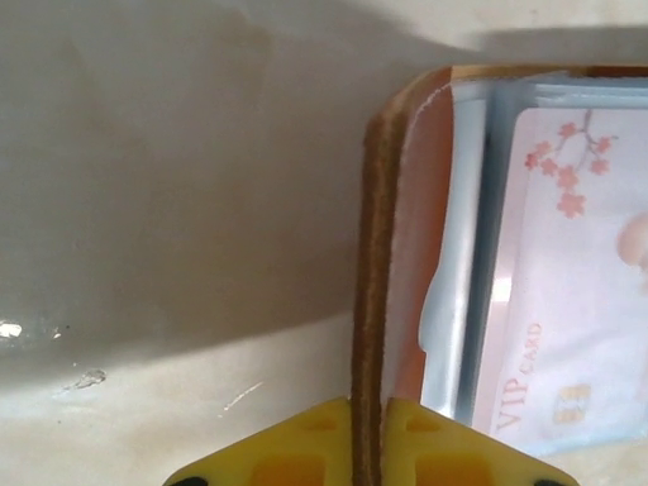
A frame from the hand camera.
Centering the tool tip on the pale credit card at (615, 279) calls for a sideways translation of 7cm to the right.
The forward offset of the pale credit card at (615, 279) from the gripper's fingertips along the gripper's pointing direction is 5cm.
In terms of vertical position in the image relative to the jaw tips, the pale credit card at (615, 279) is further up.
